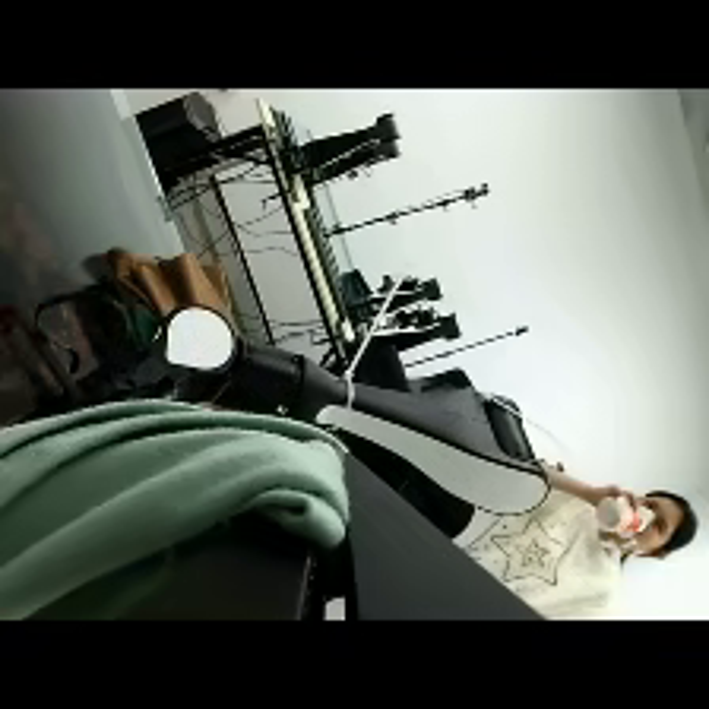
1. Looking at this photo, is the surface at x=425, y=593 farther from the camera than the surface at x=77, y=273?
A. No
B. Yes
A. No
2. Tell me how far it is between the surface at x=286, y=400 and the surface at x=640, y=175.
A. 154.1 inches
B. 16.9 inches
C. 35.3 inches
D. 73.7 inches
A. 154.1 inches
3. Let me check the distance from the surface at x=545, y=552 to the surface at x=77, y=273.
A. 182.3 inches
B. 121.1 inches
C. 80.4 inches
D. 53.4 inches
C. 80.4 inches
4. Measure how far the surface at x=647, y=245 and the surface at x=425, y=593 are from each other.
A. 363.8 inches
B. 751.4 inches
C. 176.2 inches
C. 176.2 inches
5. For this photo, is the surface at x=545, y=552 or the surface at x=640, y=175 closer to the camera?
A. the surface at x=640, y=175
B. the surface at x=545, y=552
B. the surface at x=545, y=552
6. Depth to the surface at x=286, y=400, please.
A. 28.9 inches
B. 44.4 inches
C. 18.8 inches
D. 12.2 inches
A. 28.9 inches
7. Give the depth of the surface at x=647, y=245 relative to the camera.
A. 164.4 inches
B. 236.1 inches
A. 164.4 inches
